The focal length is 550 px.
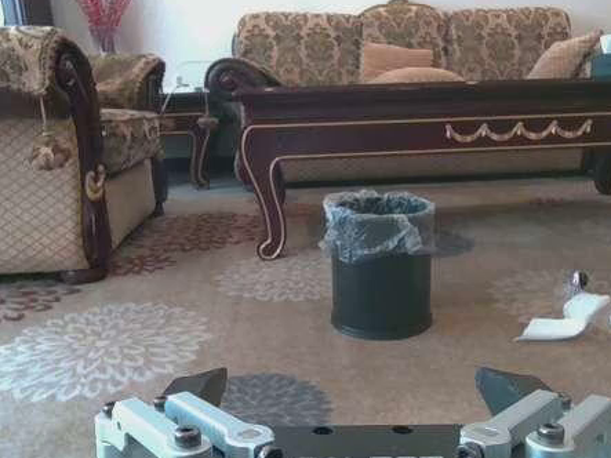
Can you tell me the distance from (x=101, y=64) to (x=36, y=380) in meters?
1.53

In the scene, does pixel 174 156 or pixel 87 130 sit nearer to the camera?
pixel 87 130

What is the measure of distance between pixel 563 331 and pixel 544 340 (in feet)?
0.13

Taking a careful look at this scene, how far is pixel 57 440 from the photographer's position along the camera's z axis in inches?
32.55

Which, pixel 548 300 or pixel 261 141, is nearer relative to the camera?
pixel 548 300

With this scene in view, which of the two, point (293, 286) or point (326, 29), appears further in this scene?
point (326, 29)

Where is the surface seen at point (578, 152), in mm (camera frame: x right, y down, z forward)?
(1463, -409, 2872)

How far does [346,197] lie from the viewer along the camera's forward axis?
1219mm

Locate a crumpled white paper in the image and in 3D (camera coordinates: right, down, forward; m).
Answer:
[555,326], at (0.508, 0.198, 1.078)

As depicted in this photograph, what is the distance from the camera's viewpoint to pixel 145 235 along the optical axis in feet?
6.78

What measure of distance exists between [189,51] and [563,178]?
240.5 centimetres

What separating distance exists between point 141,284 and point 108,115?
1.831 ft

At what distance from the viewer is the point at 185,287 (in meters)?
1.49

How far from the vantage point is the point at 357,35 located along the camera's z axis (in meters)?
3.33

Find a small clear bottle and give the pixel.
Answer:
[606, 315]

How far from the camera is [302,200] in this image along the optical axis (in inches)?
101.41

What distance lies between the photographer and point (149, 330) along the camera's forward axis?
1.22 metres

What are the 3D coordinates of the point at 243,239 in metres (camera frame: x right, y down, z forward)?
(-0.219, 0.039, 1.948)

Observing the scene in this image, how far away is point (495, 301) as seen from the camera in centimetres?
128.9
